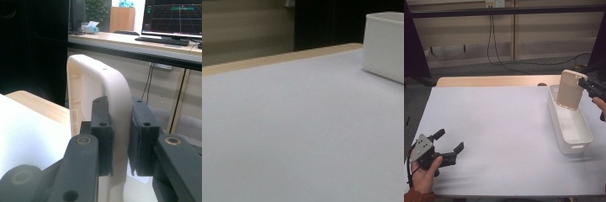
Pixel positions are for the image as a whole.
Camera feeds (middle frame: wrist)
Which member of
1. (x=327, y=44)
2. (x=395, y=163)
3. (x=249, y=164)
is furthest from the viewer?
(x=327, y=44)

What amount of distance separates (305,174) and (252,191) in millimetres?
51

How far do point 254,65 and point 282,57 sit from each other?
70 millimetres

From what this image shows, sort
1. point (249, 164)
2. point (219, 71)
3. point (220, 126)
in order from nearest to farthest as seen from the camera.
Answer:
point (249, 164)
point (220, 126)
point (219, 71)

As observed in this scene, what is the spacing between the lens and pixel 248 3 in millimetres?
1641

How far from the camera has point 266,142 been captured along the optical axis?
0.929ft

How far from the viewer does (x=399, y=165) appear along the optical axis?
0.272m

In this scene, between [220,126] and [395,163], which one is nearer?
[395,163]

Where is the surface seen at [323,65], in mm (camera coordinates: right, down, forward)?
(35, -65, 517)

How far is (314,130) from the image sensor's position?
0.316 meters

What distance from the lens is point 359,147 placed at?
0.294 m

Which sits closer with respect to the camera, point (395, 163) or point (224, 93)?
point (395, 163)

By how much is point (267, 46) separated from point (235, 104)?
156.6 cm

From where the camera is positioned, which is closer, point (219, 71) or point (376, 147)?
point (376, 147)

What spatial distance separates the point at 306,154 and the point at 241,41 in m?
1.552

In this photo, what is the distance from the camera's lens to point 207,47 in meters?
1.564

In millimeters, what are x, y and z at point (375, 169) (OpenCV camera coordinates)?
(66, 64, 263)

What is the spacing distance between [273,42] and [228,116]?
162.4 cm

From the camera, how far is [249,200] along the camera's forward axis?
0.211 metres

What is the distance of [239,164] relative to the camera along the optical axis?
0.812ft

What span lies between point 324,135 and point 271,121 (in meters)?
0.064

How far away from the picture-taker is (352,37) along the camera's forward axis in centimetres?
137.6

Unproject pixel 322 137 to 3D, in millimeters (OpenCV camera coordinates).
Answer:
(20, 40, 303)
